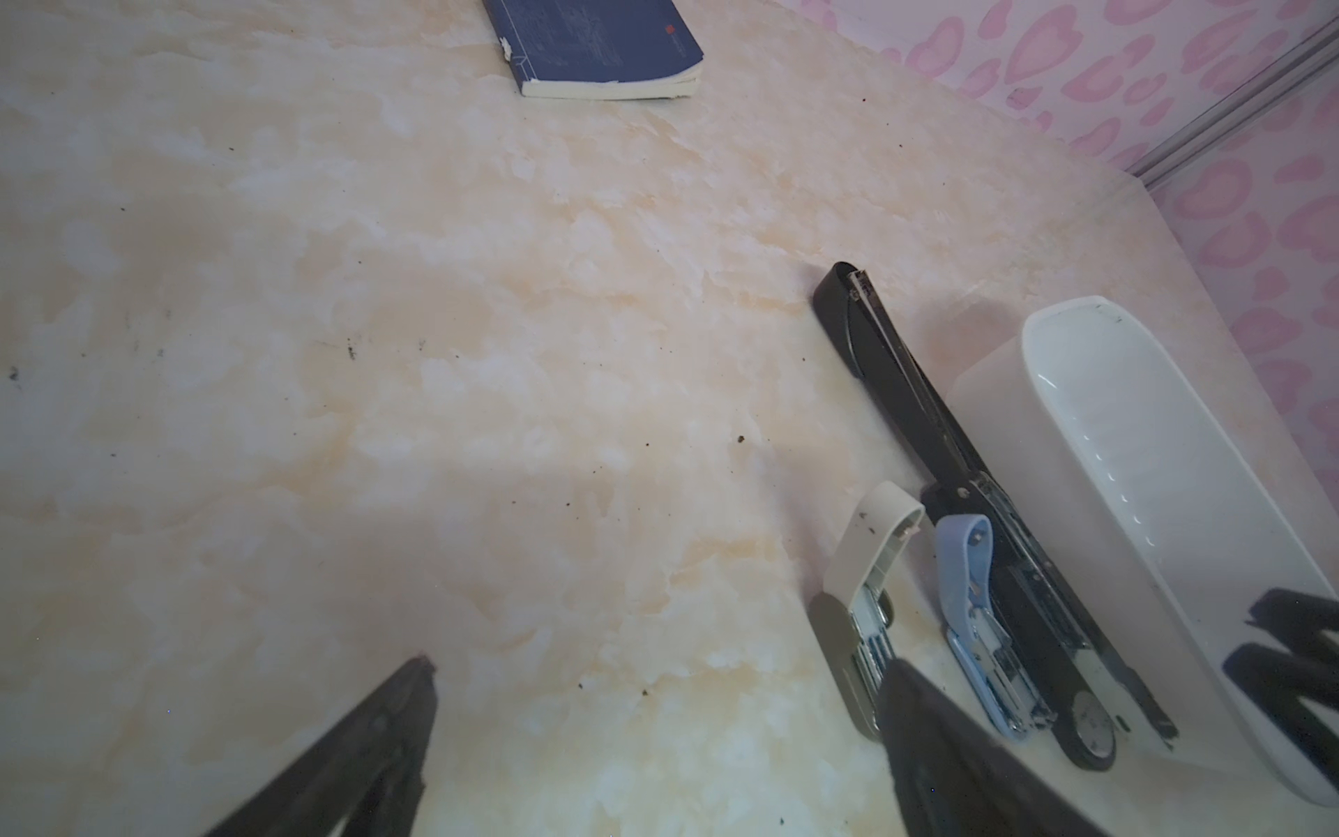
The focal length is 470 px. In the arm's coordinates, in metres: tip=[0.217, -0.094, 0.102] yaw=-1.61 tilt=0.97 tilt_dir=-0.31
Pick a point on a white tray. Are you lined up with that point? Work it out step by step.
White tray: pixel (1164, 533)
Spot straight below the gripper: (555, 677)
Gap right in the picture ≈ 0.412 m
Gap up in the picture ≈ 0.074 m
Picture right, in the arm's axes = (cos(yaw), sin(yaw)) = (cos(-1.61), sin(-1.61)) = (-0.039, -0.999)
Picture up, in the arm's axes = (-sin(yaw), cos(yaw)) = (0.999, -0.039)
Move = gap right · picture right + gap up · picture up = 0.412 · (-0.039, -0.999) + 0.074 · (0.999, -0.039) = (0.058, -0.414) m
New position = tip + move = (0.217, -0.094) + (0.058, -0.414) = (0.275, -0.508) m
Distance to move = √(0.058² + (-0.414)²) = 0.418 m
Lined up (within 0.02 m)? 0.418 ≥ 0.02, so no
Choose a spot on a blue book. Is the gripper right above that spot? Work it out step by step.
Blue book: pixel (579, 47)
Spot straight below the gripper: (555, 677)
Gap right in the picture ≈ -0.014 m (as if seen from straight overhead; perspective puts the point's pixel right of the landing spot)
Gap up in the picture ≈ 0.340 m
Picture right, in the arm's axes = (cos(yaw), sin(yaw)) = (cos(-1.61), sin(-1.61)) = (-0.039, -0.999)
Picture up, in the arm's axes = (-sin(yaw), cos(yaw)) = (0.999, -0.039)
Move = gap right · picture right + gap up · picture up = -0.014 · (-0.039, -0.999) + 0.340 · (0.999, -0.039) = (0.340, 0.001) m
New position = tip + move = (0.217, -0.094) + (0.340, 0.001) = (0.557, -0.093) m
Distance to move = √(0.340² + 0.001²) = 0.340 m
Lined up (within 0.02 m)? 0.340 ≥ 0.02, so no
